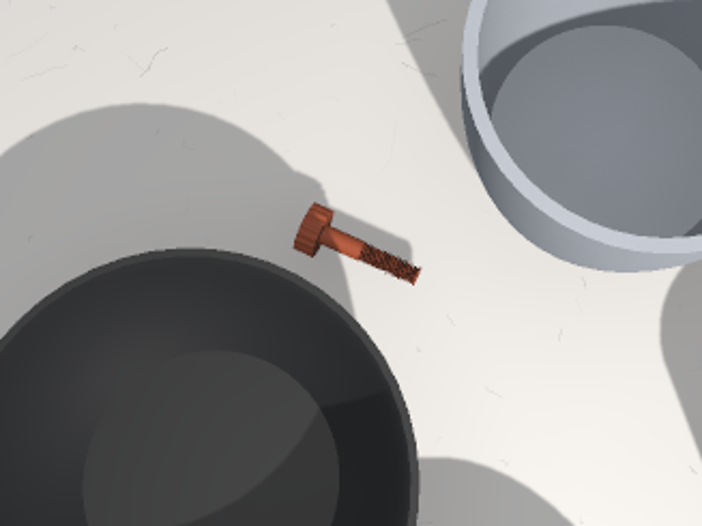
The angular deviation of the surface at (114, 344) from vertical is 33 deg.
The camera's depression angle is 81 deg.
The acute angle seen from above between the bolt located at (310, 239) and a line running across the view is 25 deg.
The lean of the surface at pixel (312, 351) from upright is 33 deg.
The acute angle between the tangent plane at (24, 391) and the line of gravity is 22 deg.
